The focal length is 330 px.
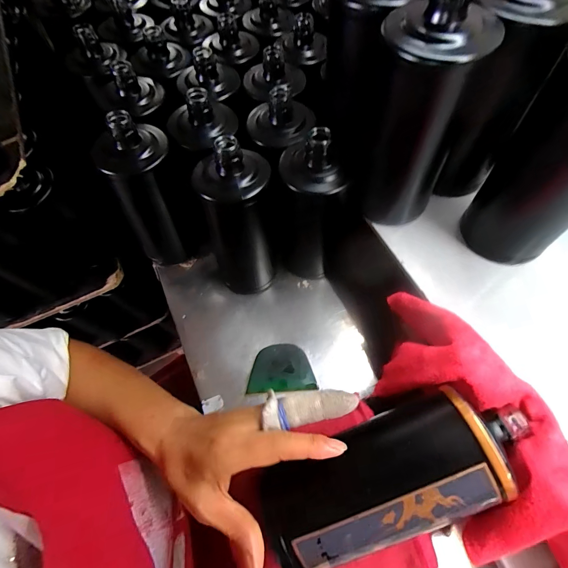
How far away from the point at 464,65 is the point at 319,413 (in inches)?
9.86

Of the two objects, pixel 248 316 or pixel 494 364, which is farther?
pixel 248 316

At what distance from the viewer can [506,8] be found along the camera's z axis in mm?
234

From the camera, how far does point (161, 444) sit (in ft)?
0.868

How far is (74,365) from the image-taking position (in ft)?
1.065

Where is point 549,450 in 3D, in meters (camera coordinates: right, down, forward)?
(0.182, 0.114, 0.223)

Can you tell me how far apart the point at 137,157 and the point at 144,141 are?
0.098 ft

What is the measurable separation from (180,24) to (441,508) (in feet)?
1.996

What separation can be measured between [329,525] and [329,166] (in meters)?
0.290

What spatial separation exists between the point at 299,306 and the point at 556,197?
0.929 ft

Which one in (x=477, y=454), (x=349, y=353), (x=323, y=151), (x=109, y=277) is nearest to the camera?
(x=477, y=454)

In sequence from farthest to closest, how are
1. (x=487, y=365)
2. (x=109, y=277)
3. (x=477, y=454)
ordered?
1. (x=109, y=277)
2. (x=487, y=365)
3. (x=477, y=454)

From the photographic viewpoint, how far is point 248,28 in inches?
18.28

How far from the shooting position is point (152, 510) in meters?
0.269

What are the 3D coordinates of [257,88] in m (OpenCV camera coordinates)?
(-0.033, -0.246, 0.409)

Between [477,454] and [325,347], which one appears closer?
[477,454]

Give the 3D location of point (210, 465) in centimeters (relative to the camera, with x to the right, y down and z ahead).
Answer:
(-5.1, 12.7, 22.6)

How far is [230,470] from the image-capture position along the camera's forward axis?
0.722ft

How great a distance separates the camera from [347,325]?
0.421m

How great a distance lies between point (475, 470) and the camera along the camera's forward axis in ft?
0.679

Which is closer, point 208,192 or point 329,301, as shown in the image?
point 208,192

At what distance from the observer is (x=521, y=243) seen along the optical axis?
30.2 cm

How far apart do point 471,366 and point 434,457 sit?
73 mm
